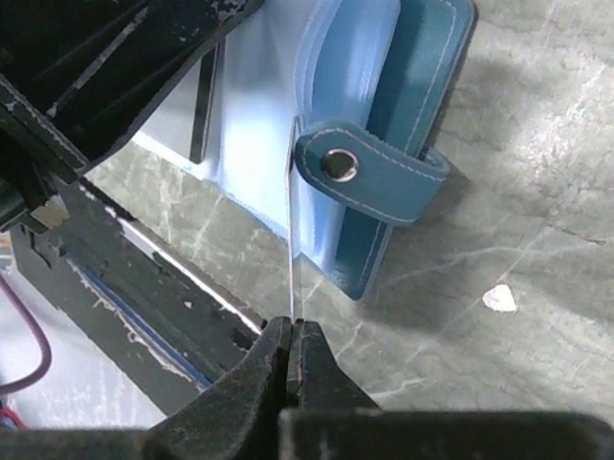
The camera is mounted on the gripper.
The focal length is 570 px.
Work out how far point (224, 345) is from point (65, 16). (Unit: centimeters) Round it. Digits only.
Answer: 17
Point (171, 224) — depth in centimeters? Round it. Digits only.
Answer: 28
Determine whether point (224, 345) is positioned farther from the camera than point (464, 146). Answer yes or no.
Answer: Yes
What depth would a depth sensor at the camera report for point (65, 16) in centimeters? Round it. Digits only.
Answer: 15
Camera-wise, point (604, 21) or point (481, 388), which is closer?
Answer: point (604, 21)
